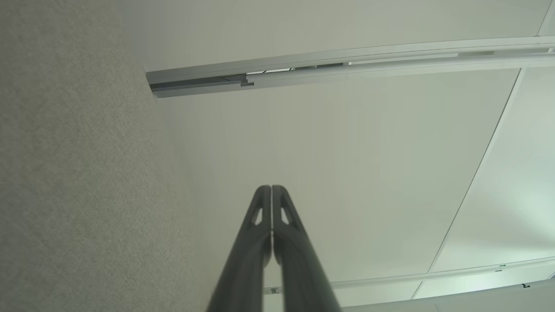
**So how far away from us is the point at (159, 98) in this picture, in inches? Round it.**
I'd estimate 26 inches.

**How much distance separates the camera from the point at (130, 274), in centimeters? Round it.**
The depth is 23 centimeters.

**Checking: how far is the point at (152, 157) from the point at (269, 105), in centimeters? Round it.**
Straight line: 43 centimeters.

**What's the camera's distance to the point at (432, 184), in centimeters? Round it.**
88 centimeters, roughly.

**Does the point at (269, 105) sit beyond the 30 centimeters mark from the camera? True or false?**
true

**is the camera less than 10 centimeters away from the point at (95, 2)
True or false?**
false

